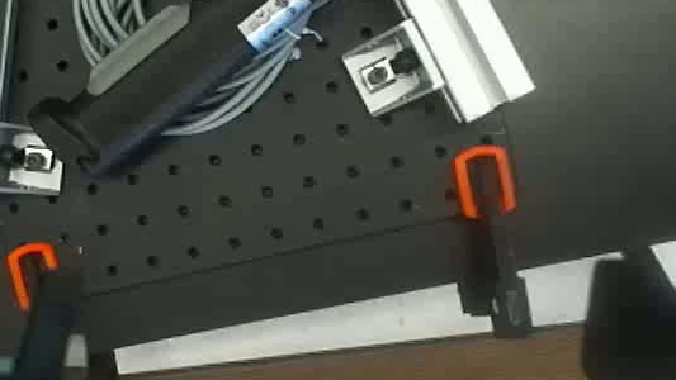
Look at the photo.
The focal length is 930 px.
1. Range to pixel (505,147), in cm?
The estimated depth of pixel (505,147) from the camera is 55.5 cm.
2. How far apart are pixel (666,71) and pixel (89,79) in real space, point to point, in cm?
The direct distance between pixel (666,71) and pixel (89,79) works out to 32.8 cm.
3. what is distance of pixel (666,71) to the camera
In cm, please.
Seen from the camera, pixel (666,71) lies at a depth of 55.9 cm.
